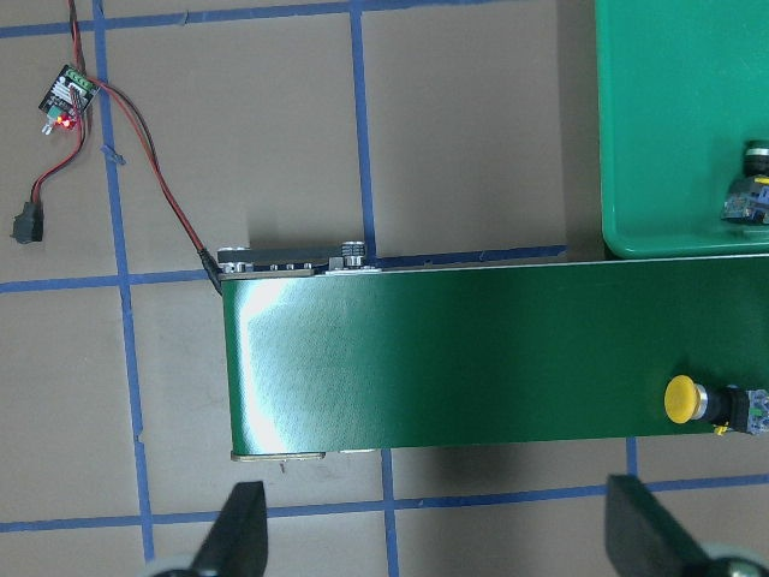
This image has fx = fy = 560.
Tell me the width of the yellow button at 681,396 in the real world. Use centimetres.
Approximately 3 centimetres.
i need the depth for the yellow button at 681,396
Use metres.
Approximately 0.45 metres.
